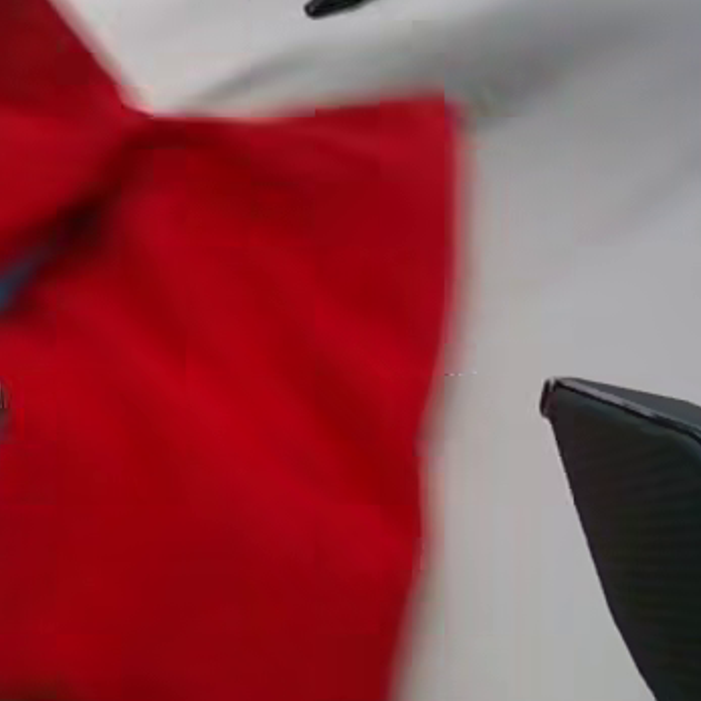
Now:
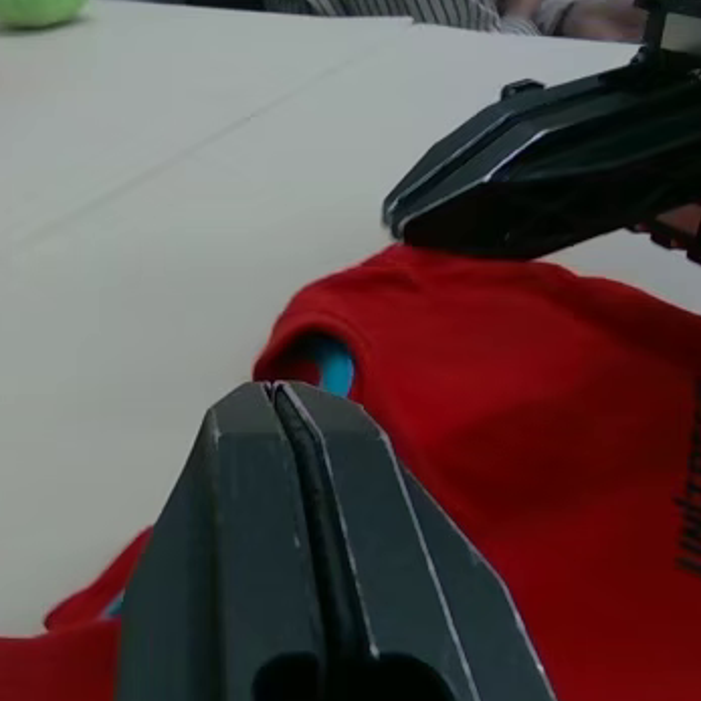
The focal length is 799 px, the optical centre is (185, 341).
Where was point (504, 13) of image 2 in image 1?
out of view
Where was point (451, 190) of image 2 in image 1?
moved
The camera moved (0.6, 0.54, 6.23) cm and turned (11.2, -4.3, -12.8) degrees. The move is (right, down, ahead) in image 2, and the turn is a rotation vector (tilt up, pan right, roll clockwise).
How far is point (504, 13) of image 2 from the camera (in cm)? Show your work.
In image 1: out of view, so can't triangulate
Depth by eye ≈ 101.1 cm
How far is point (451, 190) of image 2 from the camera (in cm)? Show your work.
In image 1: it moved, so can't triangulate
Depth by eye ≈ 15.7 cm
